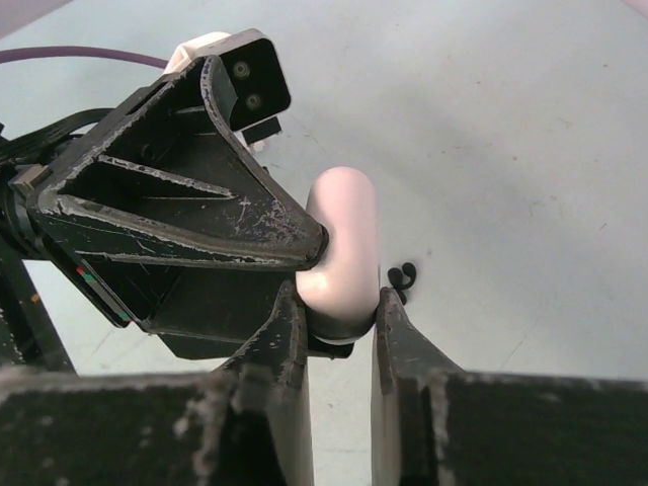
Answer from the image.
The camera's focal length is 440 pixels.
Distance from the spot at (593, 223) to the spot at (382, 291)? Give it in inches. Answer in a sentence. Measured point to point, the spot at (382, 291) and the spot at (593, 223) are 14.0 in apart.
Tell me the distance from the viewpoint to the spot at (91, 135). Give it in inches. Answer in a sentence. From the look of it, the spot at (91, 135) is 6.2 in from the camera.
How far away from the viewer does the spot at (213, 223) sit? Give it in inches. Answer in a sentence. The camera sees the spot at (213, 223) at a depth of 5.0 in.
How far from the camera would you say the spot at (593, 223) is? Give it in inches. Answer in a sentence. The camera is separated from the spot at (593, 223) by 15.6 in.
